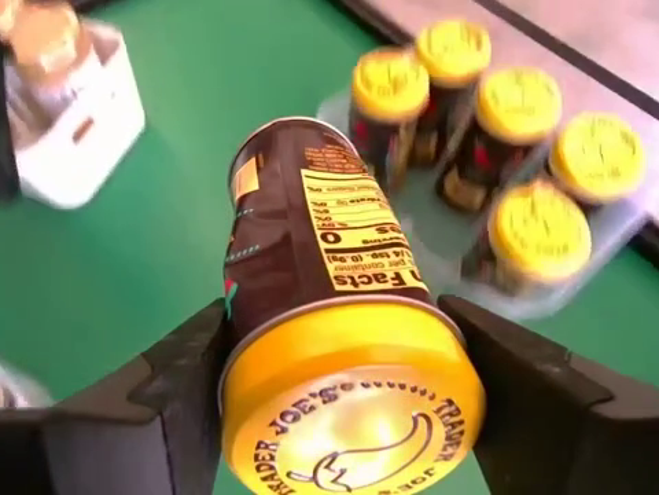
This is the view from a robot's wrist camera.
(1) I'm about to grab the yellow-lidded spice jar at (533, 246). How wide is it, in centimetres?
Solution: about 5.3 centimetres
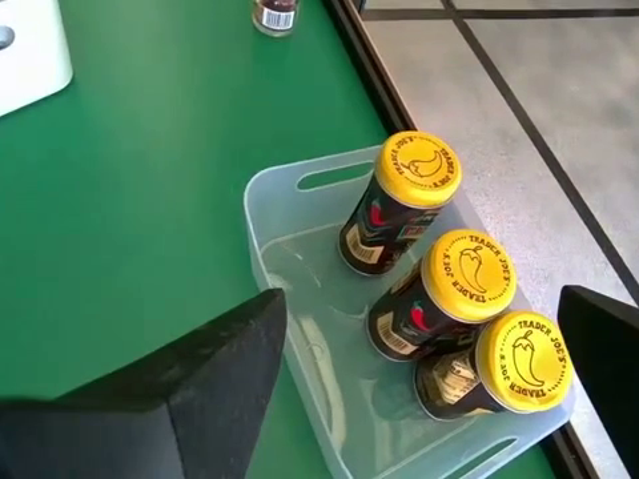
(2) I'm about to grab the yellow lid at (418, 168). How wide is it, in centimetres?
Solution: about 4.7 centimetres
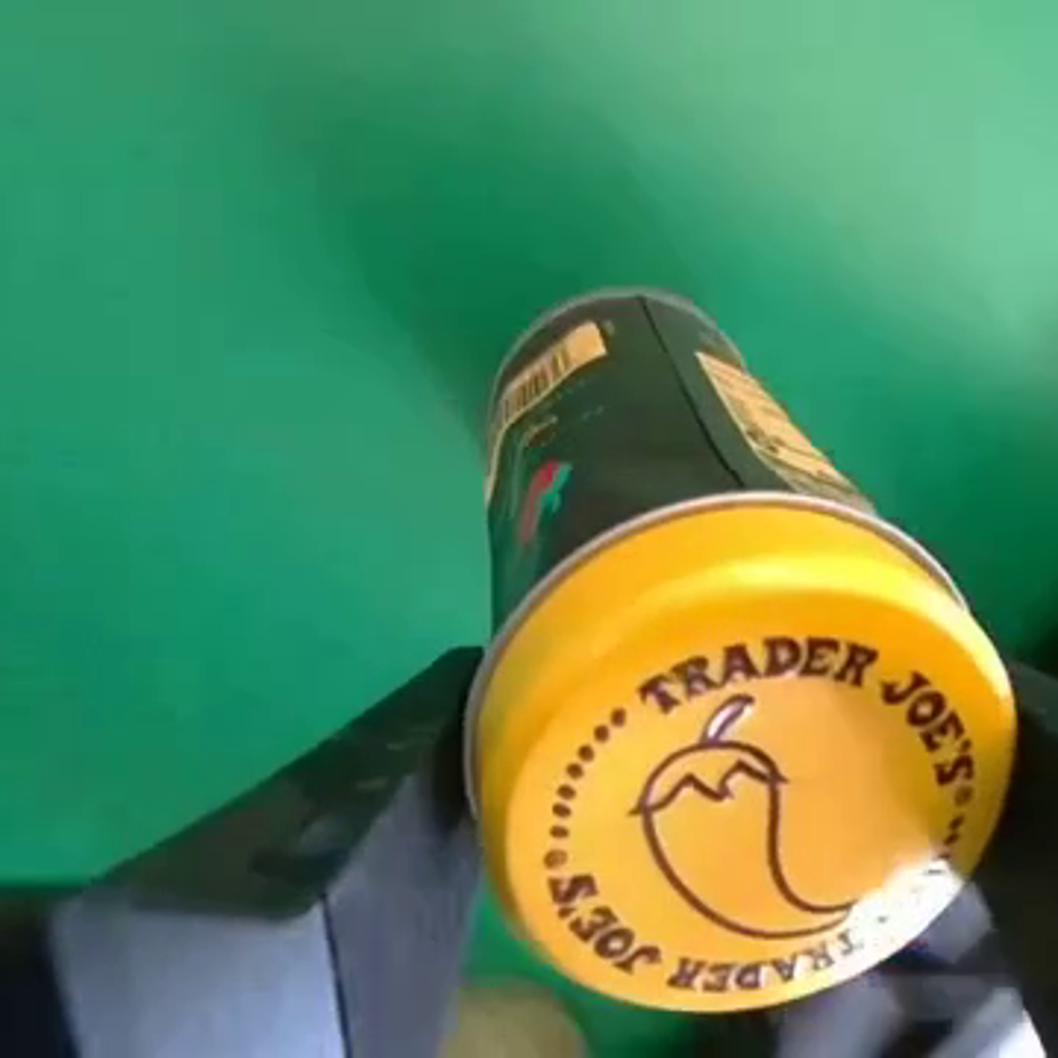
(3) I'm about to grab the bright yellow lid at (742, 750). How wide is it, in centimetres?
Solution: about 4.4 centimetres
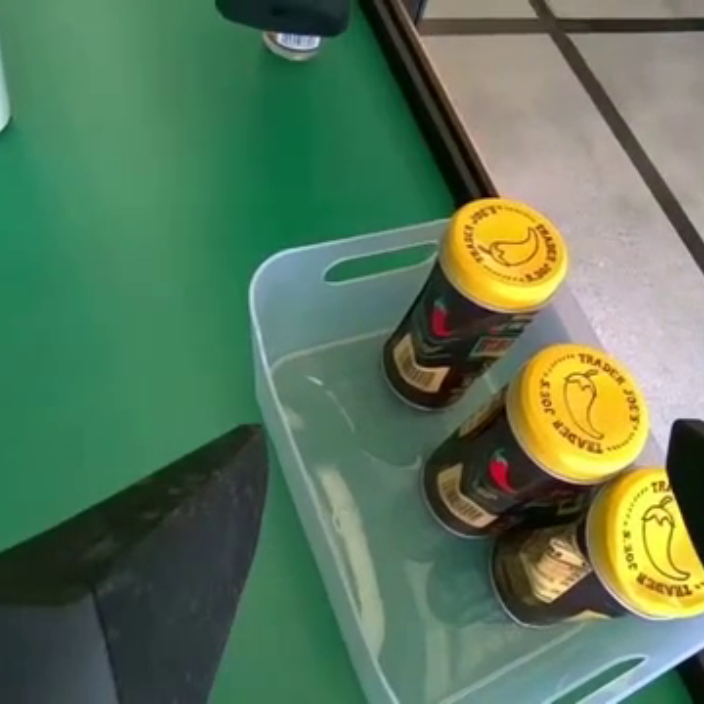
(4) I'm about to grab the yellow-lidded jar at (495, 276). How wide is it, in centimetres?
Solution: about 4.4 centimetres
